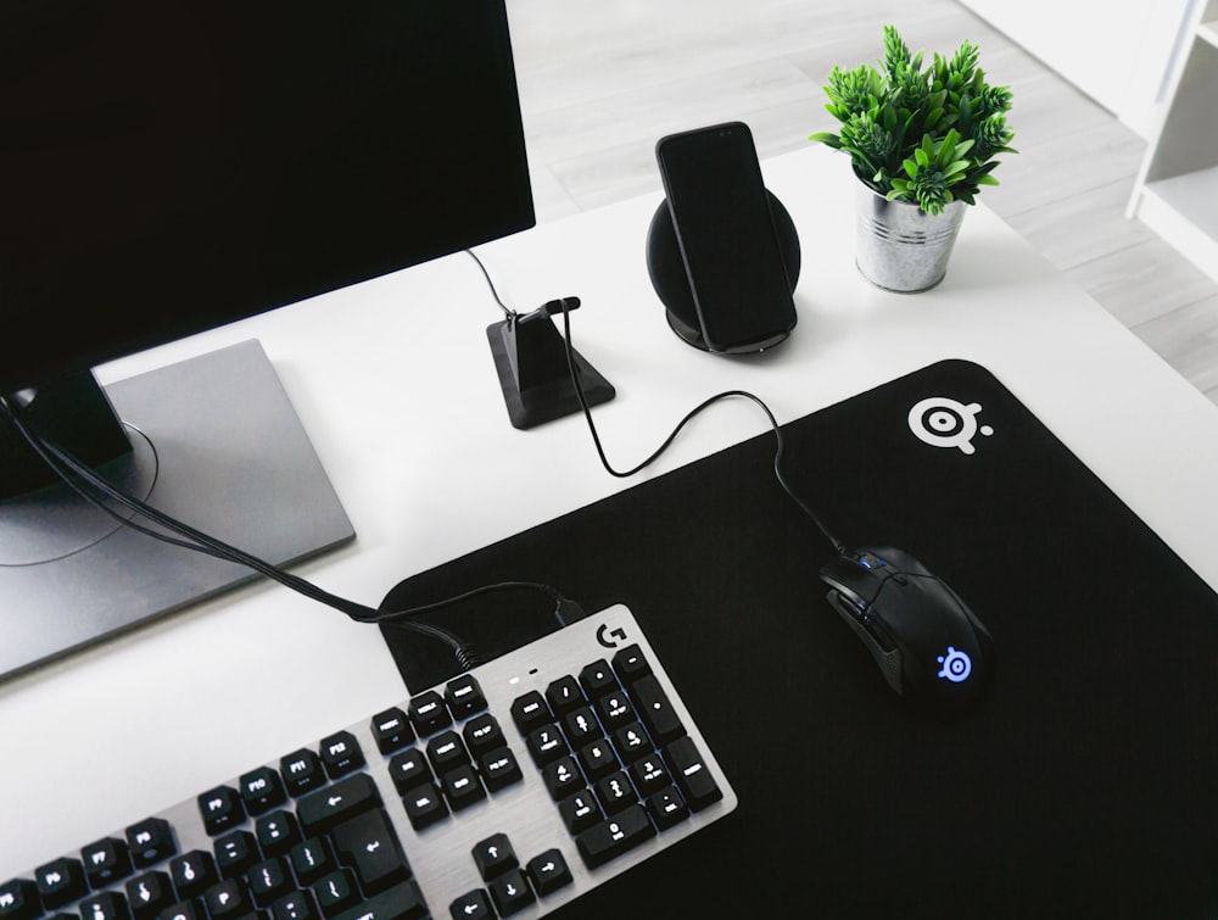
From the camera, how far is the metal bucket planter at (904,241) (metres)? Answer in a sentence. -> The metal bucket planter at (904,241) lies at roughly 1.046 m from the camera.
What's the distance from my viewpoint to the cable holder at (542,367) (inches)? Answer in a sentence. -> The cable holder at (542,367) has a depth from the camera of 39.8 in.
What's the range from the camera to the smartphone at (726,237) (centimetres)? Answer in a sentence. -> The distance from the camera to the smartphone at (726,237) is 100.9 cm.
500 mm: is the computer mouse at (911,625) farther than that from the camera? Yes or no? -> Yes.
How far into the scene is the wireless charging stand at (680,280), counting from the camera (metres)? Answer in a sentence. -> The wireless charging stand at (680,280) lies at roughly 1.025 m from the camera.
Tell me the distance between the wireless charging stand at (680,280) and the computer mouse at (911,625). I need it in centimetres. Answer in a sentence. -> The computer mouse at (911,625) lies at a distance from the wireless charging stand at (680,280) of about 29.3 cm.
